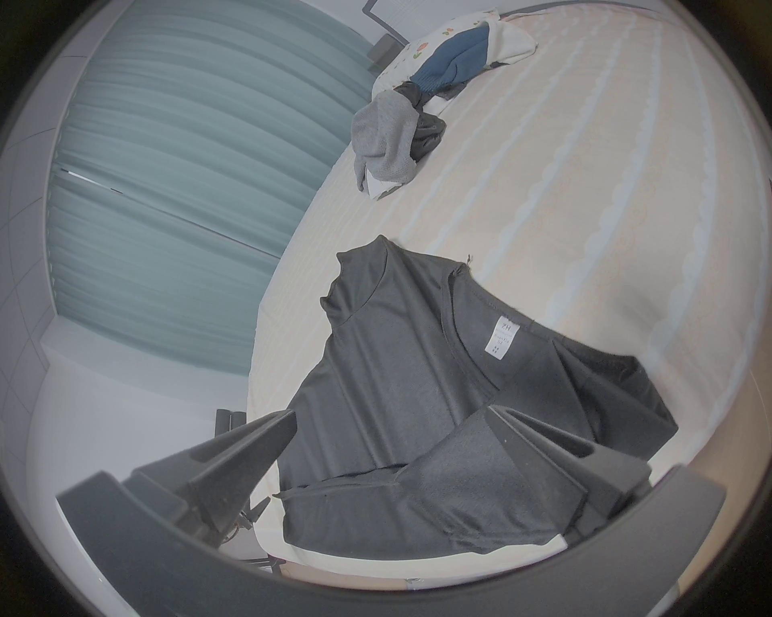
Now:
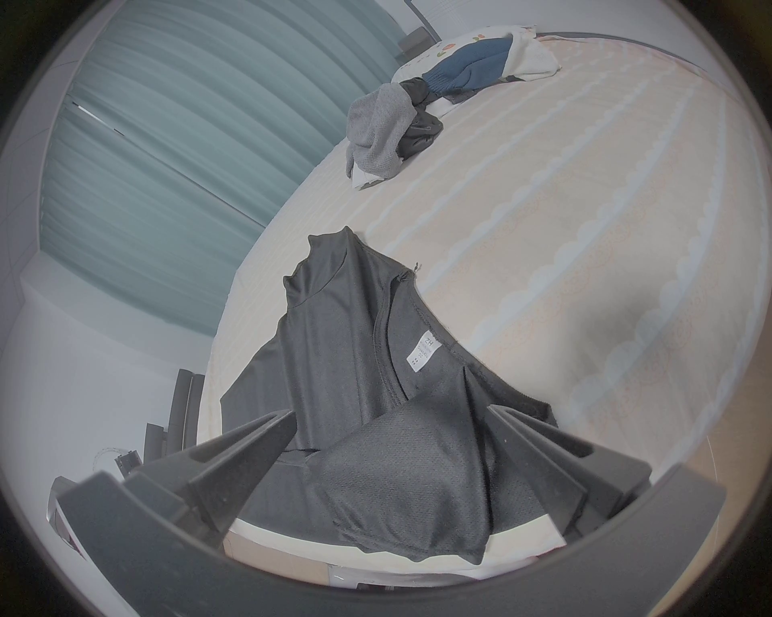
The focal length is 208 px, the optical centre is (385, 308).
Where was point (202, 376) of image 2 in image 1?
[242, 413]
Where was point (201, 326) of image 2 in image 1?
[232, 366]
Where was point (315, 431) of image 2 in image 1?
[394, 445]
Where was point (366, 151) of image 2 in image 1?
[379, 160]
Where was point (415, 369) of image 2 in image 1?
[498, 357]
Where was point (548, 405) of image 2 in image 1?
[633, 357]
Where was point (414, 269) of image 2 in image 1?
[467, 261]
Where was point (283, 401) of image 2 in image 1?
[349, 420]
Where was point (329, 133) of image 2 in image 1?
[323, 155]
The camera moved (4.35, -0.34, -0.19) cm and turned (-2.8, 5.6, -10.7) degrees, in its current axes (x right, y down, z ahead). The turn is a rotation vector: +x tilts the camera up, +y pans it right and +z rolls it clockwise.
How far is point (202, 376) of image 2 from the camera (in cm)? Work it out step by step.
In image 1: (242, 413)
Lens distortion: too large to triangulate
Depth ≈ 171.5 cm
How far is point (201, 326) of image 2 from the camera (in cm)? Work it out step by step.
In image 1: (232, 366)
Lens distortion: too large to triangulate
Depth ≈ 193.8 cm
